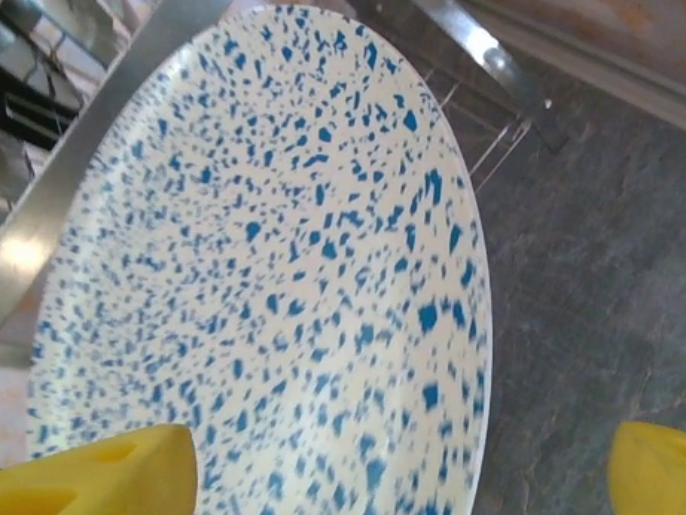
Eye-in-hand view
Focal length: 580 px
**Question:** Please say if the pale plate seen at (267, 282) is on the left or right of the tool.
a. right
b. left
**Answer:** b.

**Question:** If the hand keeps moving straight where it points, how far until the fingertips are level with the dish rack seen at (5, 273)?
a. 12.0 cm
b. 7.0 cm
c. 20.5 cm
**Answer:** c.

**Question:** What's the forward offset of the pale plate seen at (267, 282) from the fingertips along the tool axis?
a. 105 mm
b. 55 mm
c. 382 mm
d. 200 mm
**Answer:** a.

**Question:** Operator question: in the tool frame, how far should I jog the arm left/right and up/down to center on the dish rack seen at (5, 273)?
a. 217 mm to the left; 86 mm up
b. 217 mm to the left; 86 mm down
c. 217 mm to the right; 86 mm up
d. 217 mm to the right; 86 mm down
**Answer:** b.

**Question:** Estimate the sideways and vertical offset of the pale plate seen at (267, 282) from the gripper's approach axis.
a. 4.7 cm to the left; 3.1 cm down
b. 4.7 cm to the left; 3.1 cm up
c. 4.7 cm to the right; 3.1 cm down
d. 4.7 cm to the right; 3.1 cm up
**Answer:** a.

